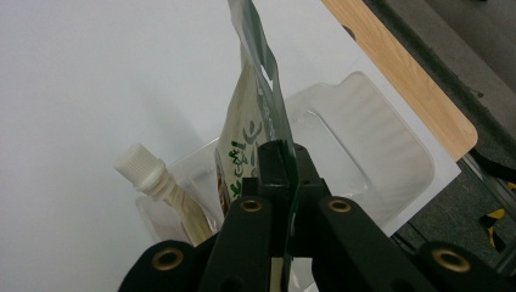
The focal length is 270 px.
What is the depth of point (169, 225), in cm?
27.1
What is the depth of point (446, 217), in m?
1.010
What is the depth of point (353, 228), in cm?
6.4
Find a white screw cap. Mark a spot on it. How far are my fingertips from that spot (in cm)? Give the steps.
Where the fingertips would meet: at (278, 161), depth ≈ 11.2 cm
White screw cap: at (139, 166), depth ≈ 11.9 cm
Forward = object depth - fingertip depth = 11.9 - 11.2 = 0.7 cm
Right of the fingertips ≈ -6.2 cm
Down from the fingertips ≈ 0.3 cm
Straight-line distance = sqrt(forward^2 + right^2 + down^2) = sqrt(0.7^2 + (-6.2)^2 + 0.3^2) = 6.2 cm
